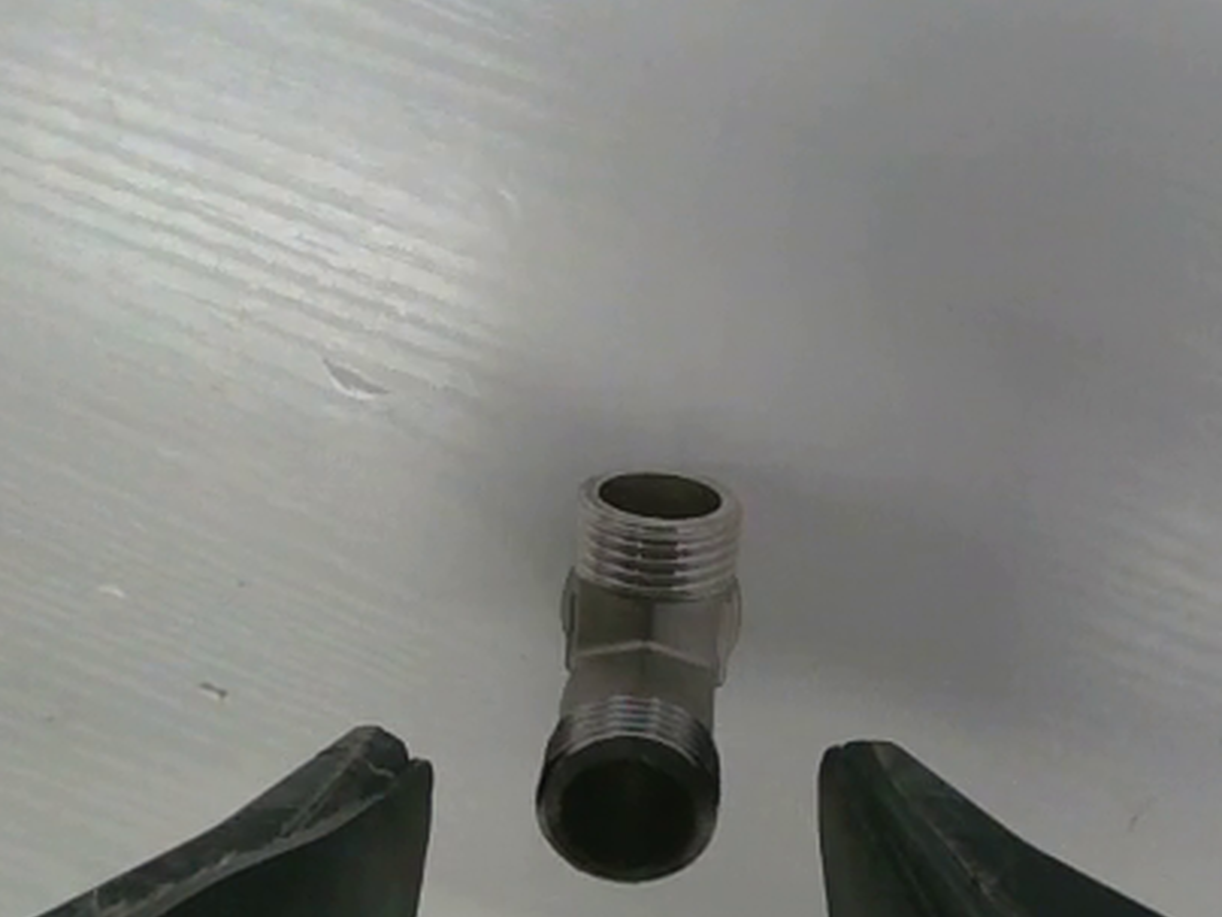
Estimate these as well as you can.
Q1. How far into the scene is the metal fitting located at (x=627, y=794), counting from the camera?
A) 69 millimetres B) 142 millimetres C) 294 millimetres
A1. B

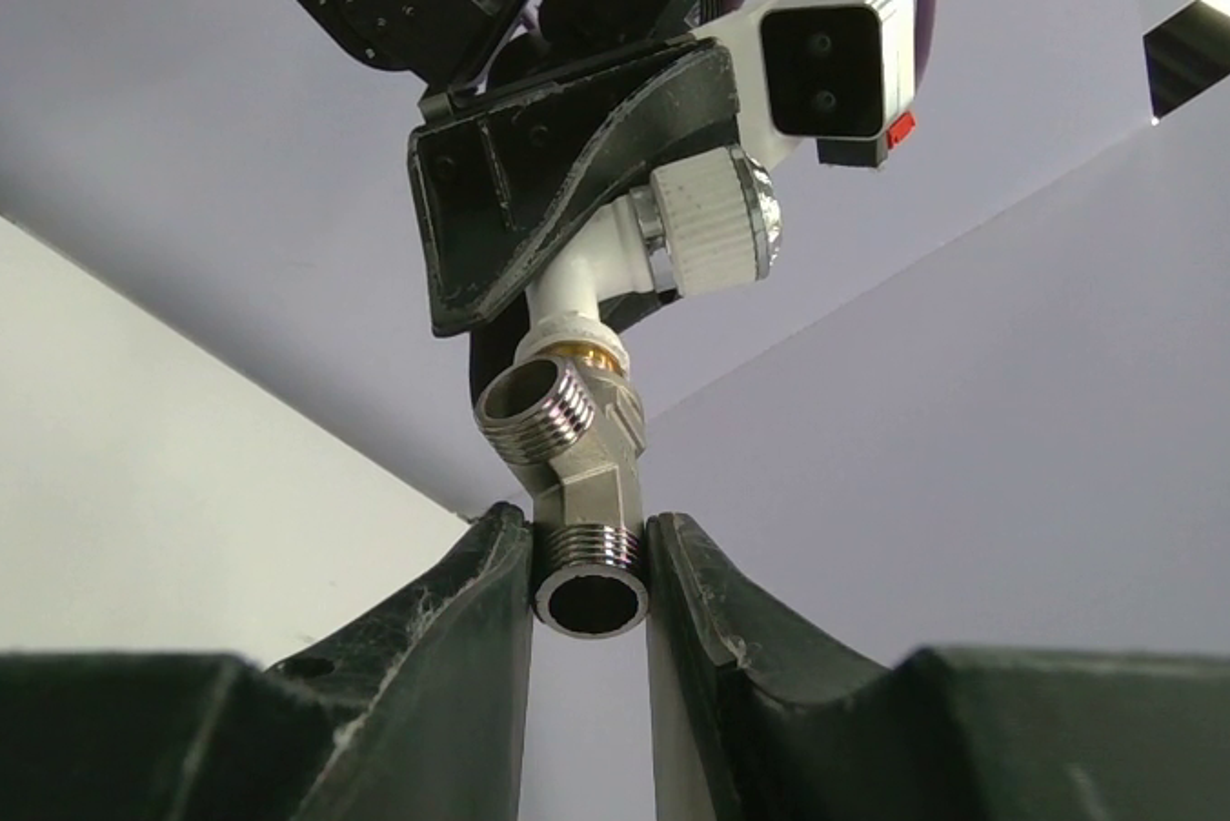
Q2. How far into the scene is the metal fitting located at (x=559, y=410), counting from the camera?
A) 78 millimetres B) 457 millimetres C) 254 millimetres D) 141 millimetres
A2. D

